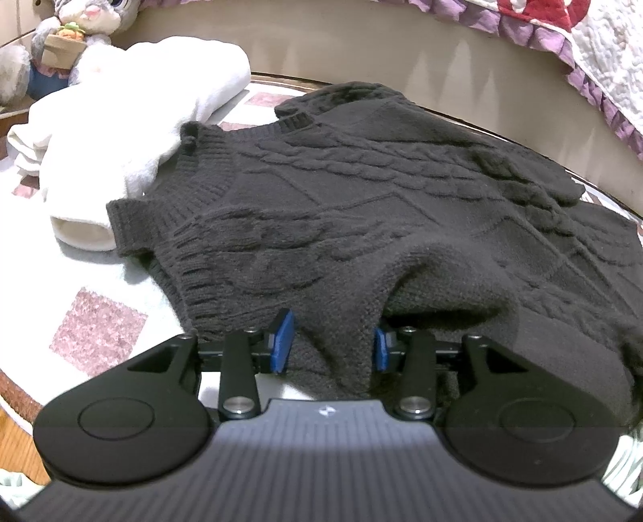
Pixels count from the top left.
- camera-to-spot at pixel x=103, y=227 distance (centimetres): 15.7
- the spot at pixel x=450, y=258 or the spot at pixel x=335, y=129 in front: spot at pixel x=450, y=258
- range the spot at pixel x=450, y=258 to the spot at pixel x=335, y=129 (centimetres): 20.6
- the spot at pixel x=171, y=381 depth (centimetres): 6.6
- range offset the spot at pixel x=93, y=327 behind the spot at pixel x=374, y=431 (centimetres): 8.7
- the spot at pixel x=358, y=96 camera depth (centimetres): 33.8
